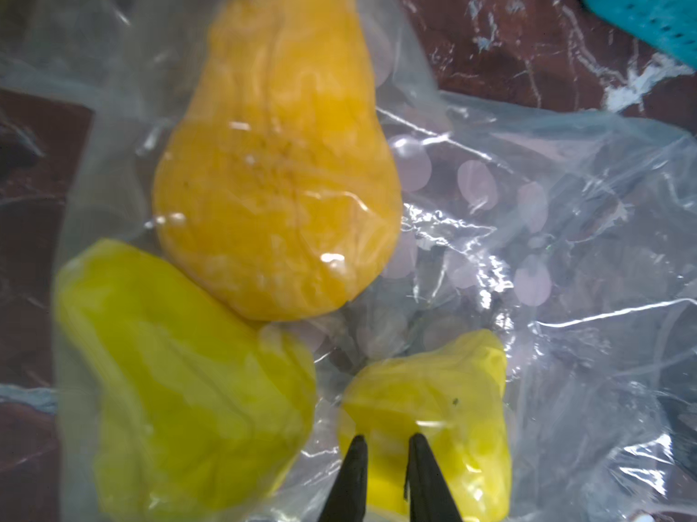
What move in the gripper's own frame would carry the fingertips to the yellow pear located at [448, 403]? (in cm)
right: 2.1, up: 0.2 and forward: 1.3
